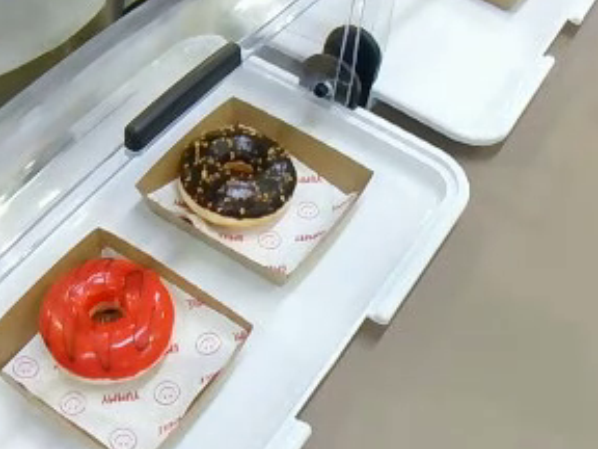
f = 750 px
The chocolate donut located at (x=237, y=177) remains still. In the picture, must the red-glazed donut located at (x=106, y=312) travel down or up to get to it?
Up.

To bring the chocolate donut located at (x=237, y=177) to the red-glazed donut located at (x=106, y=312), should the robot move it toward the left or the right side of the image?
Left.

Is a finger opening of 5 cm too small for the red-glazed donut located at (x=106, y=312)? Return a boolean.
True

In terms of width, is the chocolate donut located at (x=237, y=177) larger than 13 cm? Return a boolean.
False

